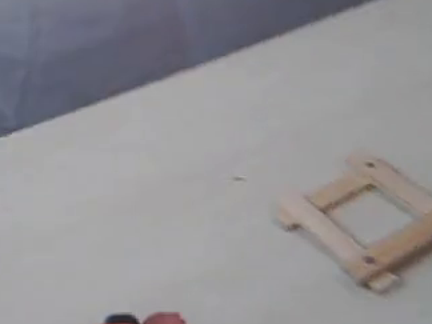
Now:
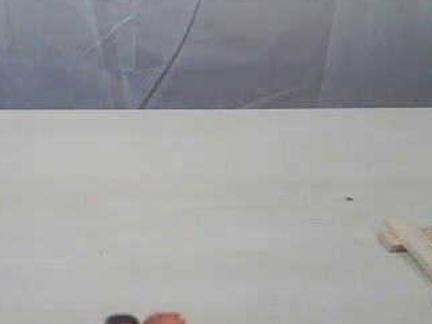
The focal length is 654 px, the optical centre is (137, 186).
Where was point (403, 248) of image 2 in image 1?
[297, 225]
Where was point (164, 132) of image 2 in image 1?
[45, 156]
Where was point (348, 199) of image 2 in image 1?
[236, 179]
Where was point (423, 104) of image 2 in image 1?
[286, 19]
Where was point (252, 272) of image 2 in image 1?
[166, 304]
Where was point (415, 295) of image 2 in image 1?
[318, 276]
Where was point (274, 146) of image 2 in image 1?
[154, 136]
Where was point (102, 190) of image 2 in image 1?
out of view
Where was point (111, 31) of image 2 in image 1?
out of view
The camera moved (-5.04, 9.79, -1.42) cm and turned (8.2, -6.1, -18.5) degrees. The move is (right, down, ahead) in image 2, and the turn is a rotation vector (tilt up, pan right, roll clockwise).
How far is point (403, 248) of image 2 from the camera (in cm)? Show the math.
Match in image 1: (297, 225)
Lens distortion: small
Corrected for the turn = (297, 225) rotated by (-8.2, 6.1, 18.5) degrees = (339, 385)
Shift in y = 385 − 248 = 137 px
Pixels from centre = 385 − 186 = 199 px
Depth = (focal length × move down − pixels from centre × move ahead) / shift = (654 × 9.79 − 199 × (-1.42)) / 137 = (6402.66 − (-282.58)) / 137 = 6685.24 / 137 = 48.8 cm
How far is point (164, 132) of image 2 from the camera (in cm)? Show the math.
Match in image 1: (45, 156)
Lens distortion: small
Corrected for the turn = (45, 156) rotated by (-8.2, 6.1, 18.5) degrees = (113, 232)
Shift in y = 232 − 132 = 100 px
Pixels from centre = 232 − 186 = 46 px
Depth = (focal length × move down − pixels from centre × move ahead) / shift = (654 × 9.79 − 46 × (-1.42)) / 100 = (6402.66 − (-65.32)) / 100 = 6467.98 / 100 = 64.7 cm
